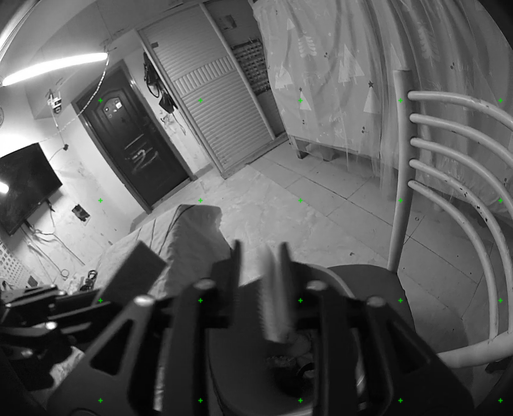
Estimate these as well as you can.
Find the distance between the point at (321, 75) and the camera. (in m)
about 1.0 meters
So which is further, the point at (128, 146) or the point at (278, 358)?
the point at (128, 146)
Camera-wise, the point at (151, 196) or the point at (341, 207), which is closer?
the point at (341, 207)
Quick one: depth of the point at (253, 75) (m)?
about 1.9 meters
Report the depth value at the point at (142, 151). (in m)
about 2.3 meters
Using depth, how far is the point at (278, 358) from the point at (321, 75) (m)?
about 1.4 meters
